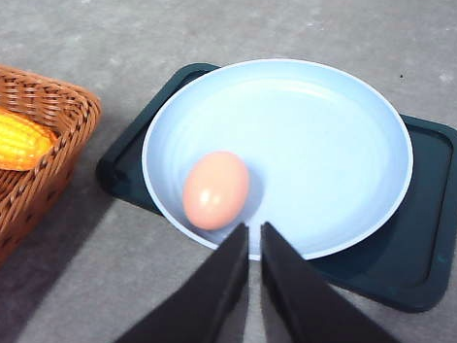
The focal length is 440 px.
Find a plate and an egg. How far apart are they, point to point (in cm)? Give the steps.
Plate: pixel (320, 141), depth ≈ 35.9 cm
Egg: pixel (215, 191), depth ≈ 28.7 cm
Difference in the image plane ≈ 8.6 cm
Depth difference = 35.9 − 28.7 = 7.2 cm
Straight-line distance = √(difference in the image plane² + depth difference²) = √(8.6² + 7.2²) = 11.2 cm
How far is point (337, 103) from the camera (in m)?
0.379
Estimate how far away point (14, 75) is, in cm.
34.7
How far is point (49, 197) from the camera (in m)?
0.320
